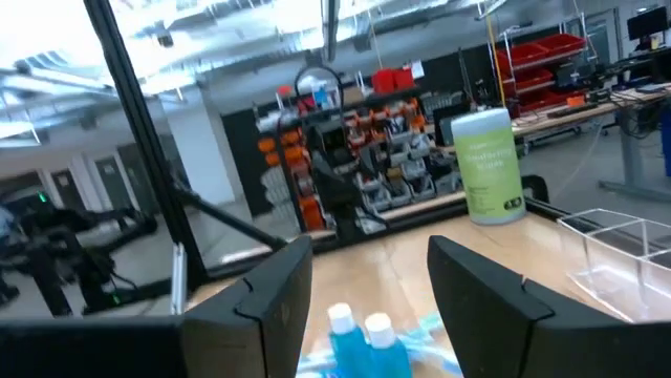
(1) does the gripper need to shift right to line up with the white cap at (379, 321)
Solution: yes
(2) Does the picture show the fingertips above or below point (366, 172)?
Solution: below
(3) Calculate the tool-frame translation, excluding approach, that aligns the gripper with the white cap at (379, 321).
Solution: 2.7 centimetres right; 16.1 centimetres down
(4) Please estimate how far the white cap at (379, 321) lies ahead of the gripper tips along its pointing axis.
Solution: 14.8 centimetres
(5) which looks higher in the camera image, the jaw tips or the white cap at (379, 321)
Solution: the jaw tips
